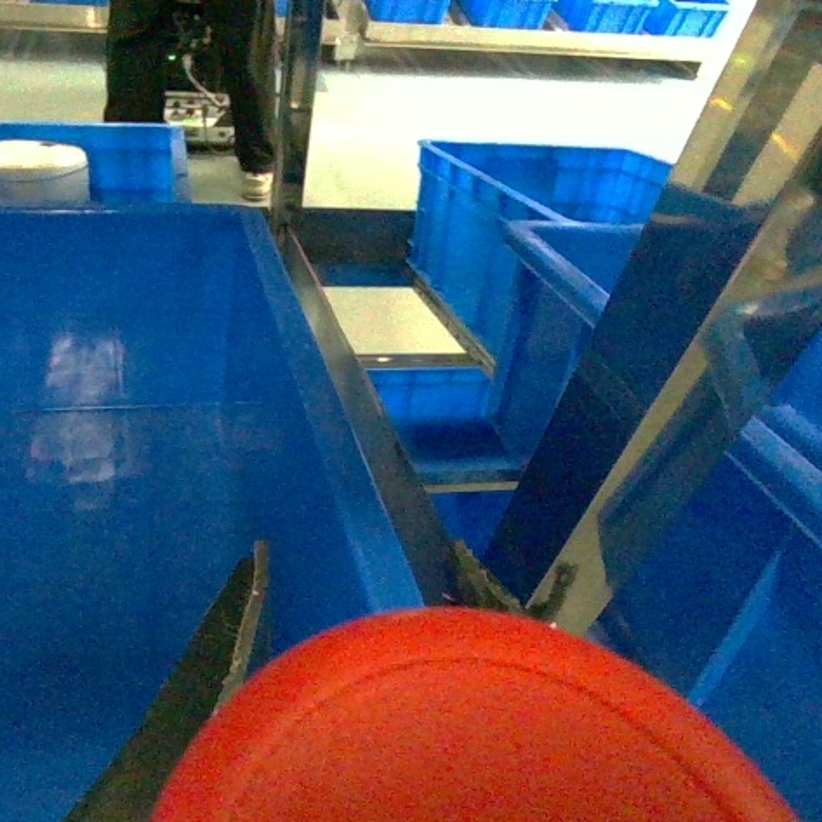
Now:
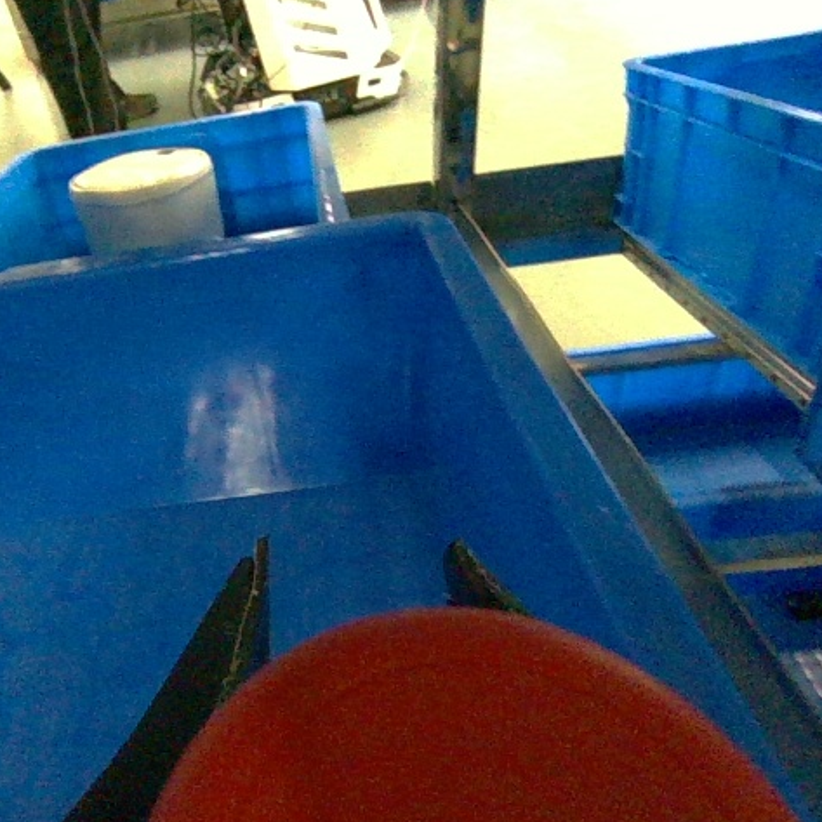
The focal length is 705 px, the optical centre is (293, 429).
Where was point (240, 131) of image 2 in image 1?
[113, 138]
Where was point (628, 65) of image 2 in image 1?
[421, 143]
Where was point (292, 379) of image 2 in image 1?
[139, 316]
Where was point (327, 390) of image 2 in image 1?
[164, 327]
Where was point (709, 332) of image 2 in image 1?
[459, 347]
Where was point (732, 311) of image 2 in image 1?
[470, 328]
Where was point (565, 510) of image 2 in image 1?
[285, 347]
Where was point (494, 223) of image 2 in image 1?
[314, 249]
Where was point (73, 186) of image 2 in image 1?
out of view
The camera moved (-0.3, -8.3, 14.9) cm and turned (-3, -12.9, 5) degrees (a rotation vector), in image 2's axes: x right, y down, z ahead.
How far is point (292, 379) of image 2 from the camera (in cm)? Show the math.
In image 1: (139, 316)
Lens distortion: small
Without the rotation = (139, 316) rotated by (3, 12.9, -5) degrees = (289, 288)
Shift in y = 288 - 379 = -91 px
Pixels from centre = 288 - 429 = -141 px
Depth = (focal length * move down - pixels from centre * move ahead) / shift = (705 * (-8.3) - (-141) * 14.9) / (-91) = (-5851.5 - (-2100.9)) / (-91) = -3750.6 / (-91) = 41.2 cm
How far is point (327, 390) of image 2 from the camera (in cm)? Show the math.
In image 1: (164, 327)
Lens distortion: small
Without the rotation = (164, 327) rotated by (3, 12.9, -5) degrees = (314, 296)
Shift in y = 296 - 390 = -94 px
Pixels from centre = 296 - 429 = -133 px
Depth = (focal length * move down - pixels from centre * move ahead) / shift = (705 * (-8.3) - (-133) * 14.9) / (-94) = (-5851.5 - (-1981.7)) / (-94) = -3869.8 / (-94) = 41.2 cm
